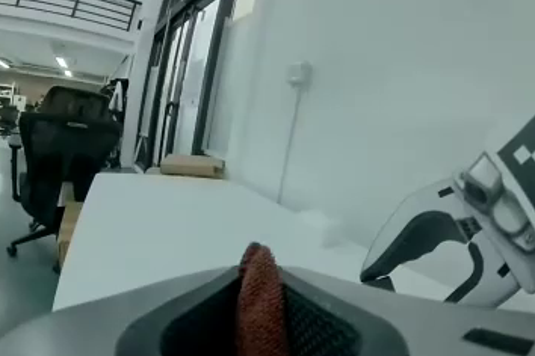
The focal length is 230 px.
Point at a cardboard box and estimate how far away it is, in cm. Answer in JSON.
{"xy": [174, 165], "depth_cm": 102.4}
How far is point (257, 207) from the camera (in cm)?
73.7
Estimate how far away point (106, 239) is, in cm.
35.3
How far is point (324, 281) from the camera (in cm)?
8.8
